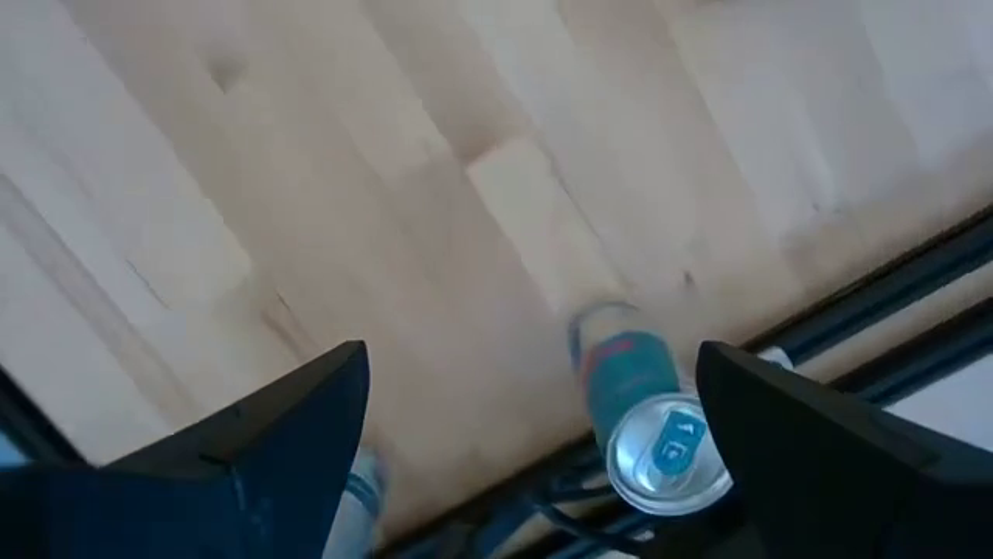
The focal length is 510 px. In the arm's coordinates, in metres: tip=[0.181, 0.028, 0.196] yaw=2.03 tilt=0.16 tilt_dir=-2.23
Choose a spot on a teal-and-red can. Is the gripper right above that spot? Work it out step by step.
Teal-and-red can: pixel (650, 418)
Where the gripper would land: (538, 239)
Gap right in the picture ≈ 0.043 m
Gap up in the picture ≈ -0.050 m
Picture right, in the arm's axes = (cos(yaw), sin(yaw)) = (cos(2.03), sin(2.03)) = (-0.443, 0.896)
Picture up, in the arm's axes = (-sin(yaw), cos(yaw)) = (-0.896, -0.443)
Move = gap right * picture right + gap up * picture up = 0.043 * (-0.443, 0.896) + (-0.050) * (-0.896, -0.443) = (0.026, 0.061) m
Target = tip + move = (0.181, 0.028) + (0.026, 0.061) = (0.207, 0.089) m
Length of the move = sqrt(0.026^2 + 0.061^2) = 0.066 m
Lined up (within 0.02 m)? 0.066 >= 0.02, so no
